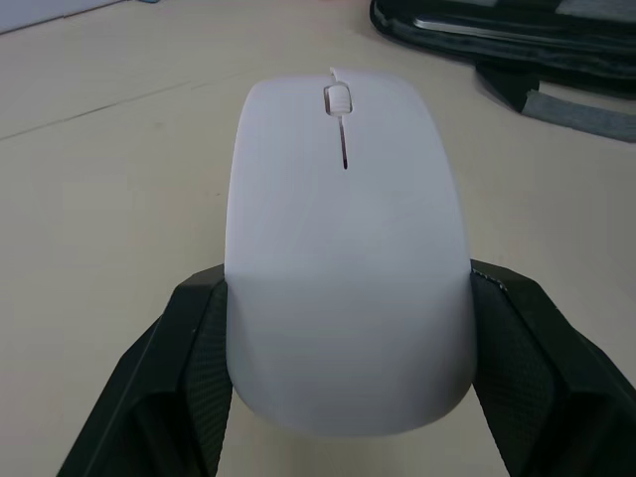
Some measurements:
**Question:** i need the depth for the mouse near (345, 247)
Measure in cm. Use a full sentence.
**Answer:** From the viewpoint of this photo, the mouse near (345, 247) is 8.3 cm away.

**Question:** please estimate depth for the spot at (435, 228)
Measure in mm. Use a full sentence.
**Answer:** The distance from the camera to the spot at (435, 228) is 86 mm.

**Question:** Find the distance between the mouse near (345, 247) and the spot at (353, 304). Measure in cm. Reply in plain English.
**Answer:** Straight-line distance, the mouse near (345, 247) to the spot at (353, 304): 1.2 cm.

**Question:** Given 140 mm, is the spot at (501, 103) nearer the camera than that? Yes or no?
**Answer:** No.

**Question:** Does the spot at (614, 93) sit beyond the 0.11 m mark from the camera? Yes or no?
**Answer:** Yes.

